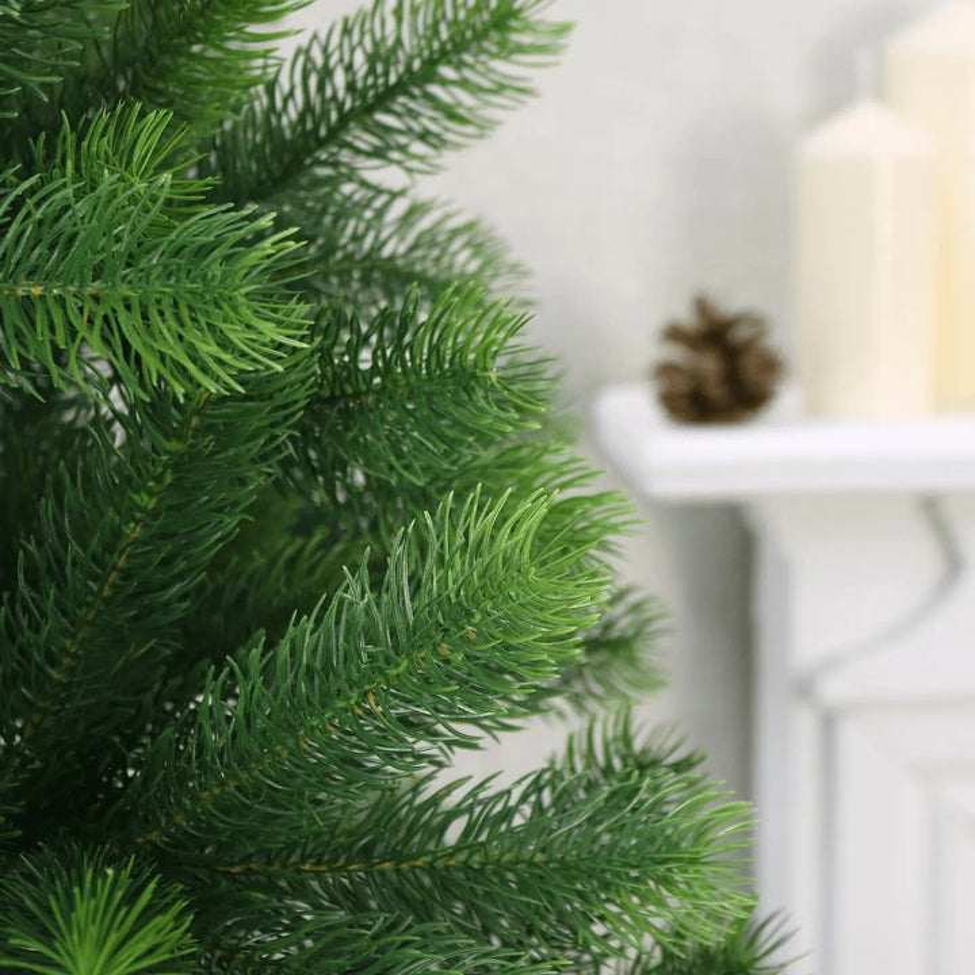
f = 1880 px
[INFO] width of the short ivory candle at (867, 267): 63 mm
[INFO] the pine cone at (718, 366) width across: 56 mm
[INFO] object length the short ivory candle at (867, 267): 148 mm
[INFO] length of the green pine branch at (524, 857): 149 mm
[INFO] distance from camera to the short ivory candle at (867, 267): 874 mm
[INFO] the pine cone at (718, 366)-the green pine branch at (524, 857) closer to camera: the green pine branch
